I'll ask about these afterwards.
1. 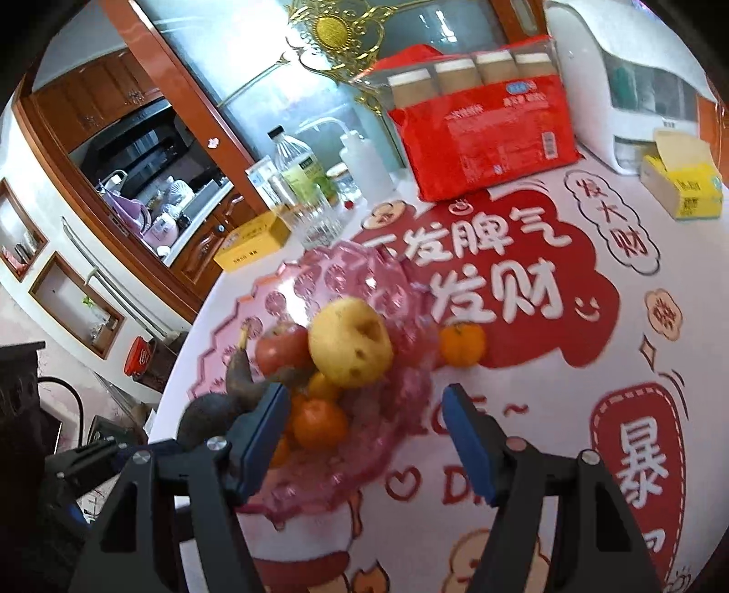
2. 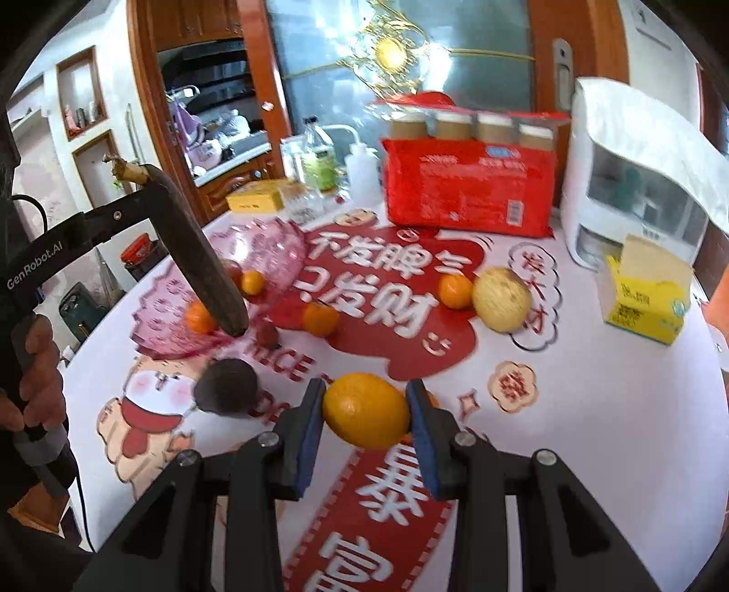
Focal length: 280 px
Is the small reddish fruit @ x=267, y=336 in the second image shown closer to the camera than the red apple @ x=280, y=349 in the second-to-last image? No
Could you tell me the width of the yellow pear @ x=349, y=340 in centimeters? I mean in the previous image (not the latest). 6.5
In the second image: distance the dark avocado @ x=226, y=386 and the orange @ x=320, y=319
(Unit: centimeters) 12.0
